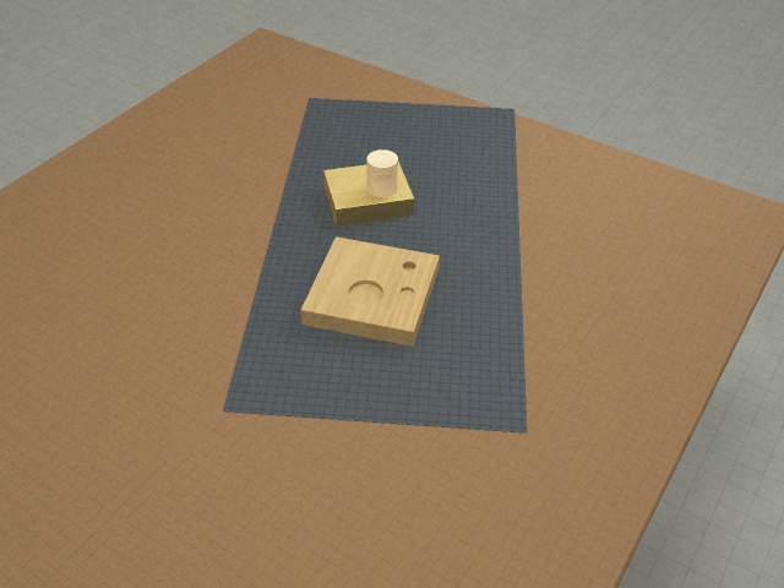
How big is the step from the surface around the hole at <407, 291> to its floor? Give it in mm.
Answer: 5
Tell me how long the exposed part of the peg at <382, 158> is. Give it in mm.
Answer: 46
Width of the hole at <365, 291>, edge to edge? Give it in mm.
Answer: 40
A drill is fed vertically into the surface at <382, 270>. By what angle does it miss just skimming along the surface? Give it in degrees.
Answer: 90
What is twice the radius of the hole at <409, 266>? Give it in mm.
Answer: 16
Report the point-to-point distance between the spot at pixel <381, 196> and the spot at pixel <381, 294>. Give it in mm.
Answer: 168
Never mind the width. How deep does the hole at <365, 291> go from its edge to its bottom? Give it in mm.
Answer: 7
